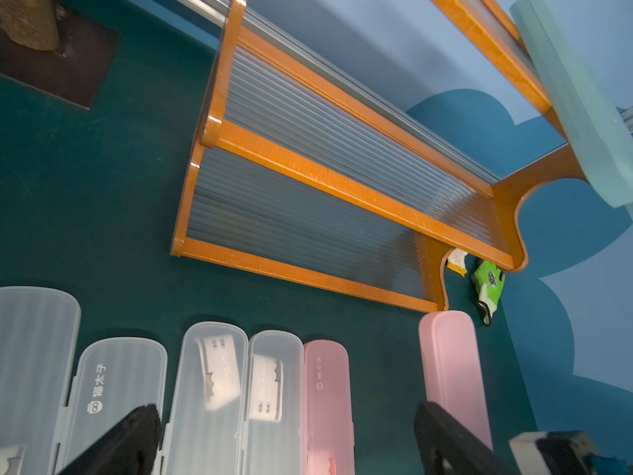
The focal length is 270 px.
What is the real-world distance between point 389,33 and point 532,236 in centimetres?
57.9

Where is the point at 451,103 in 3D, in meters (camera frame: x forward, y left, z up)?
(0.569, -0.261, 0.246)

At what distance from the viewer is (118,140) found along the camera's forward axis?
0.30m

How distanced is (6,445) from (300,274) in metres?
0.30

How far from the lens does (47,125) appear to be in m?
0.26

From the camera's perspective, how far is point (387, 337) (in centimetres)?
44.3

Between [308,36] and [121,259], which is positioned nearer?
[121,259]

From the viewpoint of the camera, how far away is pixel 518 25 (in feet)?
0.90

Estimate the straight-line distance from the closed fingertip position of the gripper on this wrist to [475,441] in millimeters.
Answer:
56

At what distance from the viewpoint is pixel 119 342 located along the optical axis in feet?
0.75

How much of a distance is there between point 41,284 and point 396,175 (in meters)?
0.39

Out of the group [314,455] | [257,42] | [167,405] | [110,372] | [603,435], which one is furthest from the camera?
[603,435]

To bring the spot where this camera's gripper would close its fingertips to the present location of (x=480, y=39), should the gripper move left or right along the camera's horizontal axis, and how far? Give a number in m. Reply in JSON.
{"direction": "right", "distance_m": 0.120}

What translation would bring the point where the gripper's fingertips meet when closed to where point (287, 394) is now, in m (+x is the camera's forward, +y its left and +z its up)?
(0.212, 0.025, -0.119)

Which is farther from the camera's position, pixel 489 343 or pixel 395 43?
pixel 489 343

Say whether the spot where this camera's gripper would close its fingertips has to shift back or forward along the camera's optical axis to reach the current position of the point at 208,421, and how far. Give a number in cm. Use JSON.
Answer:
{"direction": "forward", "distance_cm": 15.6}

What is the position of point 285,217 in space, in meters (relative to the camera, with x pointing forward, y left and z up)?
(0.393, 0.048, 0.027)

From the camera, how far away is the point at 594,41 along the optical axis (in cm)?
51.1

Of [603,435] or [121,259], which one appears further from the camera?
[603,435]

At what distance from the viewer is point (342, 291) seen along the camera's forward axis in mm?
404

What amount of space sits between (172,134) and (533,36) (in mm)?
390

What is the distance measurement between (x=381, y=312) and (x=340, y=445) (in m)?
0.20

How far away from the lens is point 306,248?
15.52 inches

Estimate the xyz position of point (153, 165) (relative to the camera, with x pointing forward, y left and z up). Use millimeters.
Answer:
(316, 204, 84)

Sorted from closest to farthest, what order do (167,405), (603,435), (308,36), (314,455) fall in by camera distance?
1. (167,405)
2. (314,455)
3. (308,36)
4. (603,435)

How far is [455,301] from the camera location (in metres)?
0.59

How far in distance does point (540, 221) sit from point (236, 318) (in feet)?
2.52
